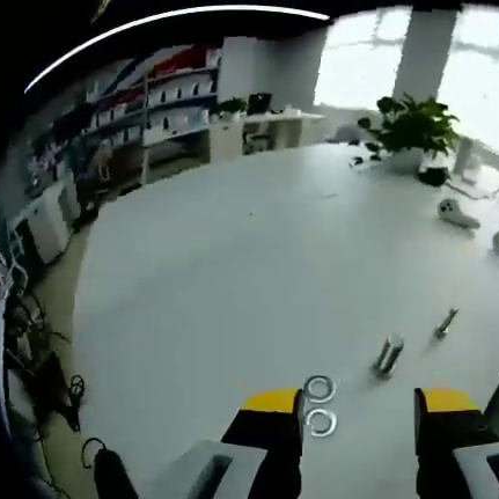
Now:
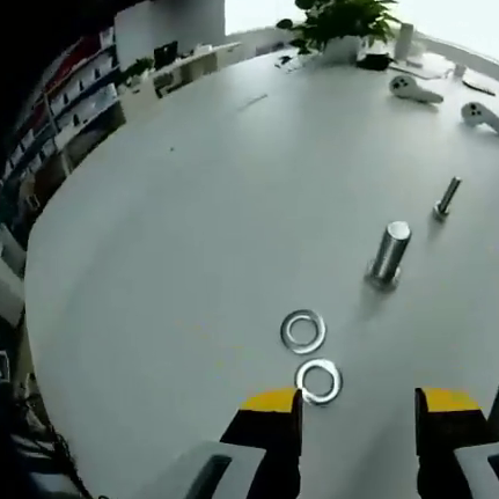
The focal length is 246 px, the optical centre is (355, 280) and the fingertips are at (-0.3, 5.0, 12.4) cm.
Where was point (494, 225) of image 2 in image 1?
[486, 345]
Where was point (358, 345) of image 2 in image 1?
[356, 407]
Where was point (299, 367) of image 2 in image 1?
[309, 410]
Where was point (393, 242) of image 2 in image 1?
[391, 348]
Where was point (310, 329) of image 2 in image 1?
[325, 388]
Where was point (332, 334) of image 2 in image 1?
[339, 395]
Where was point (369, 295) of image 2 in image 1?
[370, 379]
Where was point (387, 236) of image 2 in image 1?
[387, 343]
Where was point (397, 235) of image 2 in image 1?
[394, 344]
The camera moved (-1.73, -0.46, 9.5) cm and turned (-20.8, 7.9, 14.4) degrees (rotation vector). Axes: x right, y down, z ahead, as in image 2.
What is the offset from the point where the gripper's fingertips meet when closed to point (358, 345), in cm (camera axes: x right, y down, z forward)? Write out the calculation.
In image 1: (356, 407)
Lens distortion: too large to triangulate
Depth by eye: about 19.1 cm
Right of the camera = (x - centre x) * depth / focal length = (358 - 355) * 19.1 / 246 = 0.2 cm
Down from the camera = (y - centre y) * depth / focal length = (345 - 280) * 19.1 / 246 = 5.0 cm
From the fingertips = (right, down, depth) - fingertips = (0.2, 5.0, 19.1) - (-0.3, 5.0, 12.4) = (0.5, 0.0, 6.7) cm
Between the fingers? no
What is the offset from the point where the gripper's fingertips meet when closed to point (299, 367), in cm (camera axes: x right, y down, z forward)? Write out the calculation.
In image 1: (309, 410)
Lens distortion: too large to triangulate
Depth by eye: about 17.7 cm
Right of the camera: about -4.3 cm
Down from the camera: about 6.6 cm
From the fingertips = (right, down, depth) - fingertips = (-4.3, 6.6, 17.7) - (-0.3, 5.0, 12.4) = (-4.0, 1.6, 5.3) cm
Between the fingers? no
